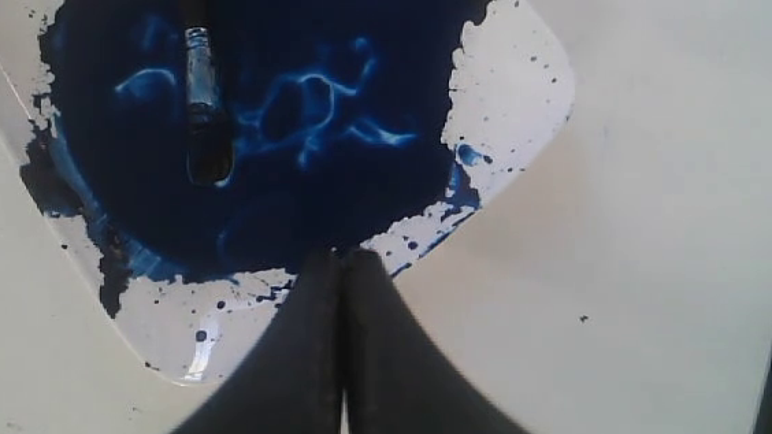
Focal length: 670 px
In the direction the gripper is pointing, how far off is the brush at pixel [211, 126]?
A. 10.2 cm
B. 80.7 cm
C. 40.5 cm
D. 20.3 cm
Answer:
D
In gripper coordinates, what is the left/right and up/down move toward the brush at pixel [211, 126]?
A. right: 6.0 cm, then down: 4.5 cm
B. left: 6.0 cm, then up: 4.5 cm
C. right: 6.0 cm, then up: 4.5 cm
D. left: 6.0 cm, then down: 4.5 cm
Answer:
D
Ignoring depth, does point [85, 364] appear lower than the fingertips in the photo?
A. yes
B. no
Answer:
A
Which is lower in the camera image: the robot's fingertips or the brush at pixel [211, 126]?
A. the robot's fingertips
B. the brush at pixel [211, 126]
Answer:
A
